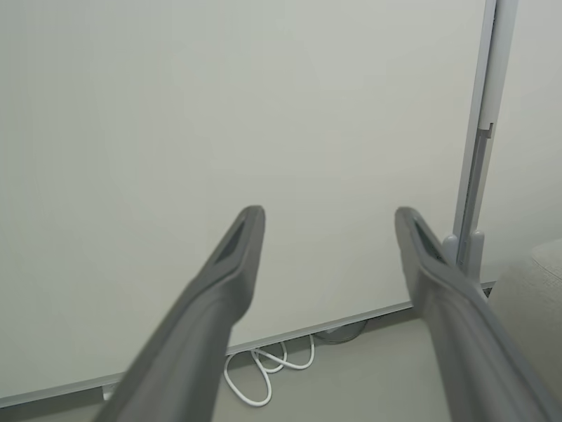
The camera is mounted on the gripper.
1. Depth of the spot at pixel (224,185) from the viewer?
Approximately 0.609 m.
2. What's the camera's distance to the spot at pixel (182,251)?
It's about 0.639 m away.
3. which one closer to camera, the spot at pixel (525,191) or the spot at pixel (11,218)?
It looks like the spot at pixel (11,218) is nearer.
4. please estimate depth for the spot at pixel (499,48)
About 0.616 m from the camera.
